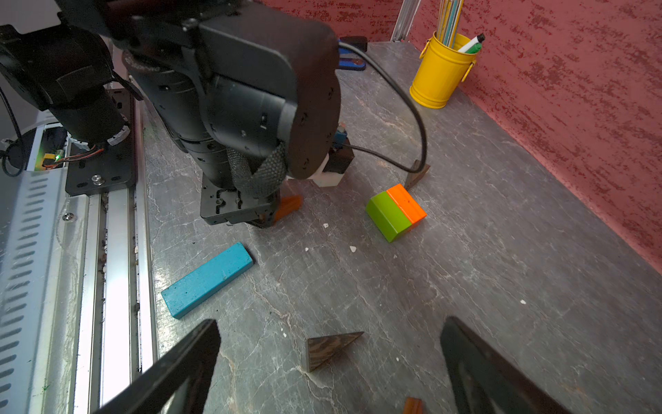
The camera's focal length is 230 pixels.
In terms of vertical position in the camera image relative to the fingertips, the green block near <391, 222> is further up.
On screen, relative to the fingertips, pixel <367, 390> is lower.
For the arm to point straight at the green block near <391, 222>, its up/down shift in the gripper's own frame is 75 millimetres down.
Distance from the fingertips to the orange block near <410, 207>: 270 millimetres.
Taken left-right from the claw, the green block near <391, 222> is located 85 millimetres right.
